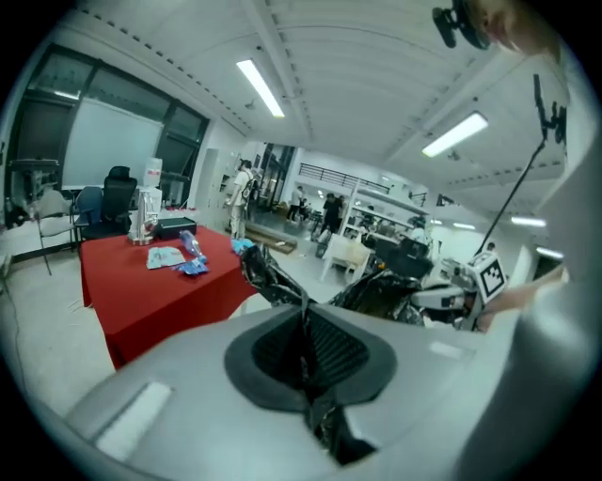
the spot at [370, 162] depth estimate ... 125 inches.
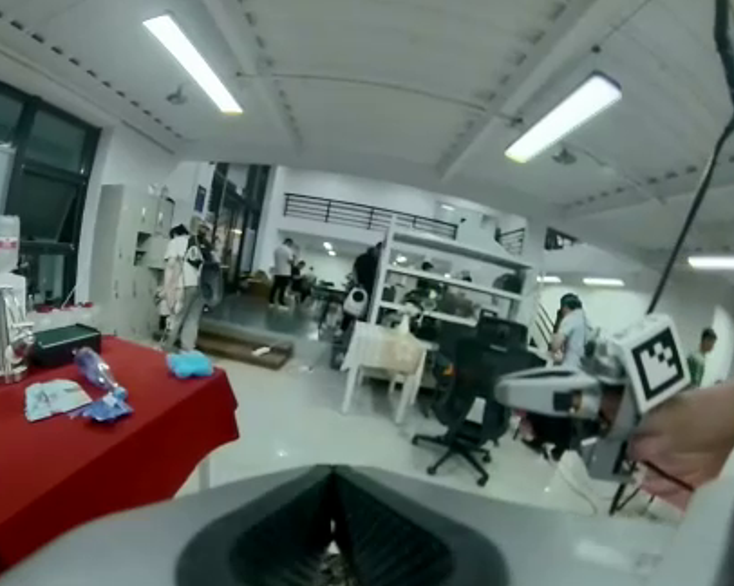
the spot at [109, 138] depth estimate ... 87 inches.
